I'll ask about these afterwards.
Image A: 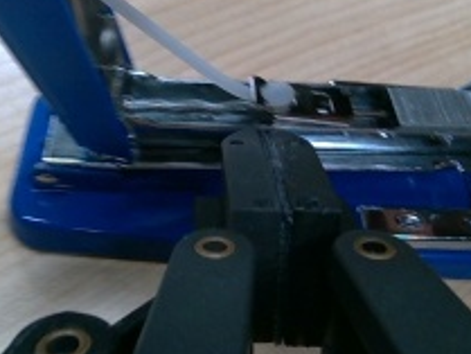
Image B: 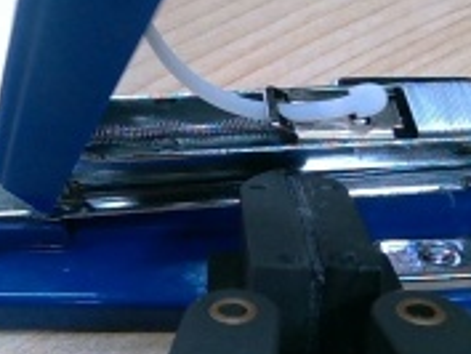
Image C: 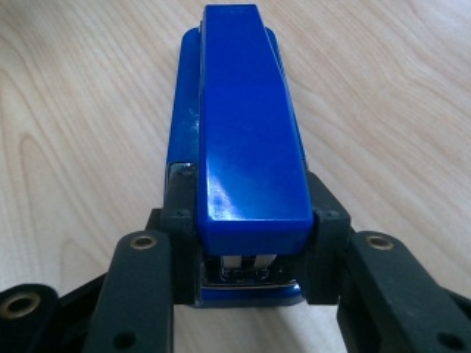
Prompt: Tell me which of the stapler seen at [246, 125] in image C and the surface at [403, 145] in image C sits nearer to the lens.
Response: the stapler seen at [246, 125] in image C

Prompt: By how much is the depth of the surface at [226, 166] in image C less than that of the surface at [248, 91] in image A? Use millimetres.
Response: 35 mm

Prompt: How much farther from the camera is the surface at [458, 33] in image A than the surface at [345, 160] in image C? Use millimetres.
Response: 61 mm

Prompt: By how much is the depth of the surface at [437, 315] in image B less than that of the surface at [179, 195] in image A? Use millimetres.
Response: 52 mm

